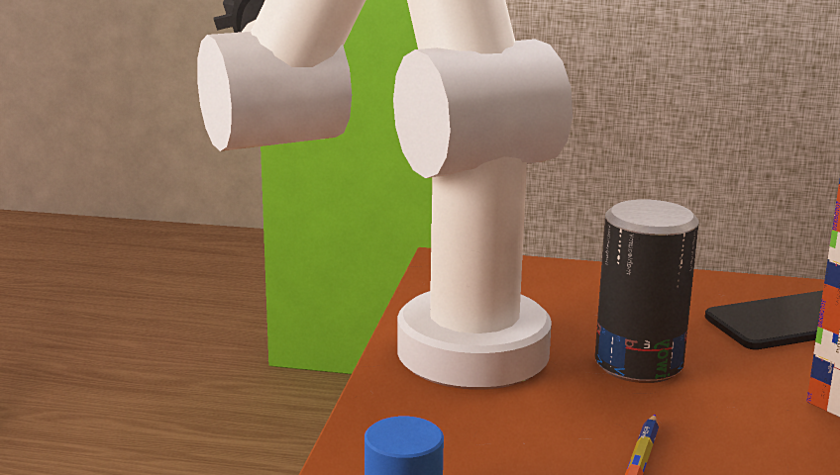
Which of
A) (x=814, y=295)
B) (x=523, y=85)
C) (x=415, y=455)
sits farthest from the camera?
(x=814, y=295)

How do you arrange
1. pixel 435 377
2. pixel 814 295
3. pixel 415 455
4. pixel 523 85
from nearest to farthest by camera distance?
1. pixel 415 455
2. pixel 523 85
3. pixel 435 377
4. pixel 814 295

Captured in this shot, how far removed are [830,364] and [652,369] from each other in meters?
0.12

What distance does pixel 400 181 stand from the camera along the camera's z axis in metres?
2.29

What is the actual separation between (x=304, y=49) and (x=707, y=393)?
387 mm

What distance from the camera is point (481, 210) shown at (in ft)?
2.65

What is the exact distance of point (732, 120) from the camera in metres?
1.14

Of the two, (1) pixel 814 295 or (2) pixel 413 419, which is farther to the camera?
(1) pixel 814 295

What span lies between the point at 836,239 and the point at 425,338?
0.29 metres

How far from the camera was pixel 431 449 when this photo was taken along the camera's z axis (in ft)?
2.14

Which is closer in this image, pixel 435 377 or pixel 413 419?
pixel 413 419

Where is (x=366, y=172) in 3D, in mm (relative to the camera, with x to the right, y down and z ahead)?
(-107, -128, 2302)

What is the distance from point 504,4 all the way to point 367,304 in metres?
1.62

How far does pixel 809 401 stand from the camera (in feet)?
2.70

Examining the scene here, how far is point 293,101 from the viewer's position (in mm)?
868

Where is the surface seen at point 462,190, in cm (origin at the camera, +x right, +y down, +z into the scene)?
(2.9, -3.3, 80.7)

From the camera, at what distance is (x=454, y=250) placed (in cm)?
82.6

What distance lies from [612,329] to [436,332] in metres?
0.13

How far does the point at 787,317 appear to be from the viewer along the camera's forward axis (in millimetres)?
941

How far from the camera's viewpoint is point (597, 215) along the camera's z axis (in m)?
1.20

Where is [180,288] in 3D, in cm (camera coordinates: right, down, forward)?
(-59.5, 12.7, 289.0)

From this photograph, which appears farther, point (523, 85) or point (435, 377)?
point (435, 377)

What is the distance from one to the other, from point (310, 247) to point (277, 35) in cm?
153.4
